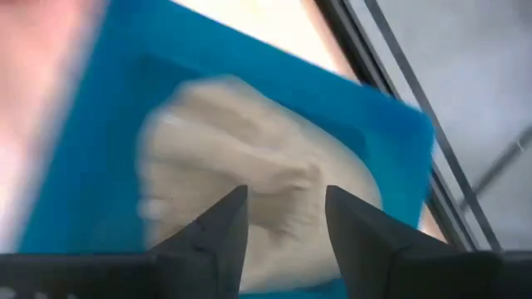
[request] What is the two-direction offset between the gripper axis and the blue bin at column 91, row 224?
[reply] It's 13.4 centimeters to the left and 6.1 centimeters down.
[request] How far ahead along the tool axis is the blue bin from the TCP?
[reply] 6.4 centimeters along the approach axis.
